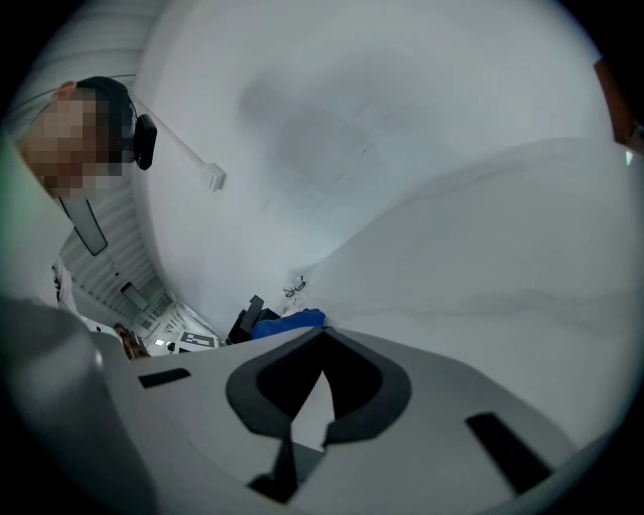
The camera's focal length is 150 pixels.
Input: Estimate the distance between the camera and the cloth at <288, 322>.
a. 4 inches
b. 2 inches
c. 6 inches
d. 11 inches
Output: d. 11 inches
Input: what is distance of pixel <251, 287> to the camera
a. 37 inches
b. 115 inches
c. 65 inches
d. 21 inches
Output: a. 37 inches
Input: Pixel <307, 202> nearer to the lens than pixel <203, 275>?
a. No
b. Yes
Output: b. Yes
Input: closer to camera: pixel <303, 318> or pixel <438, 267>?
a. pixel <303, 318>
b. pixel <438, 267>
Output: b. pixel <438, 267>
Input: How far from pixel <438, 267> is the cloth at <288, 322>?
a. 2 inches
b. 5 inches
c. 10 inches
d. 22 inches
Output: c. 10 inches
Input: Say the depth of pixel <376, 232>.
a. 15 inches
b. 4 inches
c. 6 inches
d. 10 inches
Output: a. 15 inches
